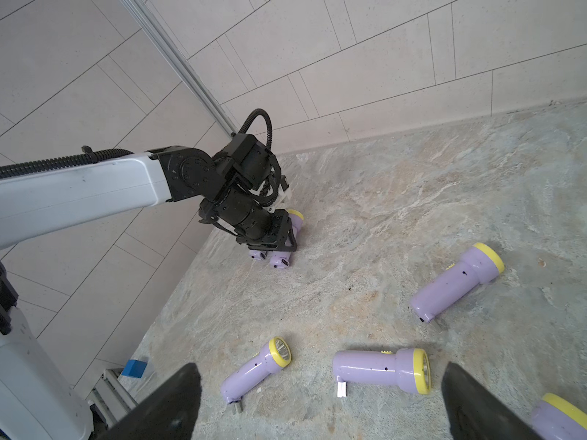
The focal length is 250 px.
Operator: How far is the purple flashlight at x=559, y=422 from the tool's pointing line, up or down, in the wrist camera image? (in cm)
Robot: Down 14.6 centimetres
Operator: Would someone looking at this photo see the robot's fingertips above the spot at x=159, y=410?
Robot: Yes
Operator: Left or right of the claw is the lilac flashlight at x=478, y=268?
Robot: Right
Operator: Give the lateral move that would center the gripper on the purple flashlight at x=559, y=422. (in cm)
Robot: Right 21.1 centimetres
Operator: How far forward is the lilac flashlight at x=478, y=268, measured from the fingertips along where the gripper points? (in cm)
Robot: 20.5 centimetres
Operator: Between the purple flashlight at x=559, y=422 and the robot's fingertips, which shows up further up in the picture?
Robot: The robot's fingertips
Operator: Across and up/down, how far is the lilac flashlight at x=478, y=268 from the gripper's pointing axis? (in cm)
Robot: Right 20.6 centimetres, then down 9.1 centimetres
